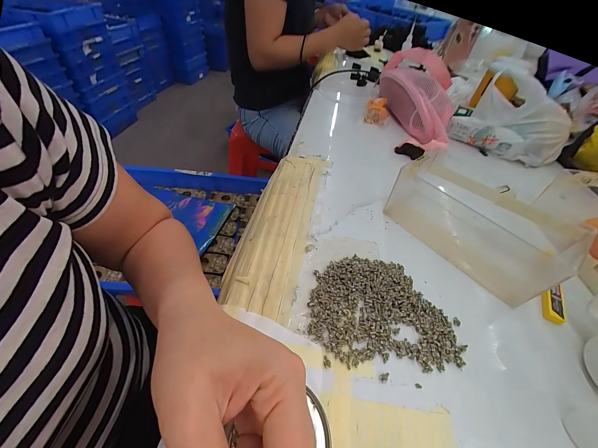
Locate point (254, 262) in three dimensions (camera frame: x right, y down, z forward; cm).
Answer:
(-4.6, 4.0, 26.6)

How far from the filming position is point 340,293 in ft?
0.83

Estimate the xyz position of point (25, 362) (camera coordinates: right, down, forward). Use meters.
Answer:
(-0.158, 0.080, 0.147)

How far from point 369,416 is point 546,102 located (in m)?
0.57

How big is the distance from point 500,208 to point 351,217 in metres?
0.17

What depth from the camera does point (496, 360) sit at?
22.8cm

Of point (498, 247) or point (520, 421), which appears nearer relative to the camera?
point (520, 421)

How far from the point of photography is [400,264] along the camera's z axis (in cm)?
28.5

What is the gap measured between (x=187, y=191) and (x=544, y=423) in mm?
776

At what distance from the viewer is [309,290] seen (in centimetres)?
25.7

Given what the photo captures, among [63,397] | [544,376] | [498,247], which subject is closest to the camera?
[63,397]

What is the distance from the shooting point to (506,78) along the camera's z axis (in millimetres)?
444

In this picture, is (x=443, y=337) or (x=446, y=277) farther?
(x=446, y=277)

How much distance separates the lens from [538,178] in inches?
18.41

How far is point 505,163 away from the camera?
0.48m

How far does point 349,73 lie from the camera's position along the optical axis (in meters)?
0.66

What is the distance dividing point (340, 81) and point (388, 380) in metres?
0.67

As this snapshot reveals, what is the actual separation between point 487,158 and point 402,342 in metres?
0.44

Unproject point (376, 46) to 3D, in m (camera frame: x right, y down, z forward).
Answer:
(0.275, -0.631, 0.907)

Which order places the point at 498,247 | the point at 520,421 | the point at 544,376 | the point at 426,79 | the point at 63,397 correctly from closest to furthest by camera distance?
the point at 63,397
the point at 520,421
the point at 544,376
the point at 498,247
the point at 426,79

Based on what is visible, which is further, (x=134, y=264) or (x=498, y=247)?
(x=498, y=247)

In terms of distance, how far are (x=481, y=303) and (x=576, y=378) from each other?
8.6 cm

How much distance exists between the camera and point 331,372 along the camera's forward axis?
0.21 m
